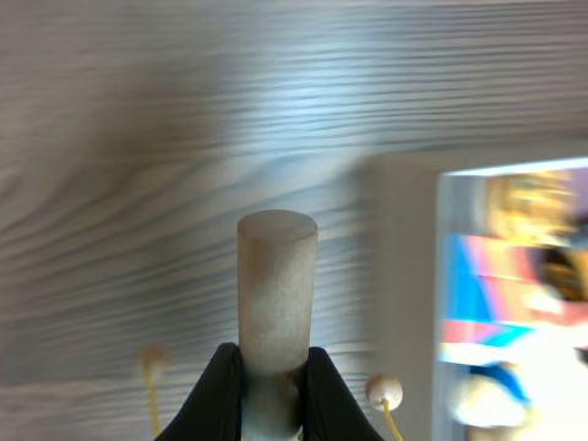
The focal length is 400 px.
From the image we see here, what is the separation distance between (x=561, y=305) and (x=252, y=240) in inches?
8.40

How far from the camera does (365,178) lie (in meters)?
0.23

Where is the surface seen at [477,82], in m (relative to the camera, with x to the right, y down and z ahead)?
(0.101, -0.076, 0.224)

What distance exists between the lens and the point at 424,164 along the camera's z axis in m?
0.23

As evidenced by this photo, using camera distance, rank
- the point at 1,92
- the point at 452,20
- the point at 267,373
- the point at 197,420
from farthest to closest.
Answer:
the point at 452,20
the point at 1,92
the point at 267,373
the point at 197,420

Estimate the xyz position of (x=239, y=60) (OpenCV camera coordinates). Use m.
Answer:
(-0.028, -0.081, 0.202)

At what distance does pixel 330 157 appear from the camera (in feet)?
0.72

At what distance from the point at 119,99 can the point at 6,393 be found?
182mm

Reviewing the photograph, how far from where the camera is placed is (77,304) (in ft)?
0.71

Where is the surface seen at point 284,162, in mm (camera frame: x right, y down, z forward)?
(-5, -32, 217)

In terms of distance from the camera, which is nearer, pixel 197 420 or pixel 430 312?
pixel 197 420

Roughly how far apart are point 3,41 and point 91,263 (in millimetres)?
117

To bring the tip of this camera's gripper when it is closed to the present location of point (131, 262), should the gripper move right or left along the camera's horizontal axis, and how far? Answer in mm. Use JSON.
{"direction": "left", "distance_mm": 85}

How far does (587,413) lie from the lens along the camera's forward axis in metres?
0.20

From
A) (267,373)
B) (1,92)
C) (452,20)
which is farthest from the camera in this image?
(452,20)

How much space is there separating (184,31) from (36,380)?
212 mm

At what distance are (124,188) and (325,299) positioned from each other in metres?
0.13

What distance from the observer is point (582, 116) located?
0.24m

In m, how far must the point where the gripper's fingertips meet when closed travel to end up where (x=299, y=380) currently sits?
0.01

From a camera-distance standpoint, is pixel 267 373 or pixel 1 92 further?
pixel 1 92

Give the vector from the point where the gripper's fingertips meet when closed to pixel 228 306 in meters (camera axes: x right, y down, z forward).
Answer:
(-0.033, 0.016, 0.136)

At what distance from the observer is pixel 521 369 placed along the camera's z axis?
209 mm

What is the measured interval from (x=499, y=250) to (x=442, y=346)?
68mm

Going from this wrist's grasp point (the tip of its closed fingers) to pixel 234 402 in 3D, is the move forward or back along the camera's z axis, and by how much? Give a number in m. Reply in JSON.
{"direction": "back", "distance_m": 0.026}

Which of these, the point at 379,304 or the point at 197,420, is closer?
the point at 197,420

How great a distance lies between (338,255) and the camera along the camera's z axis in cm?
23.4

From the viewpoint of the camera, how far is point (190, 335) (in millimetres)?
231
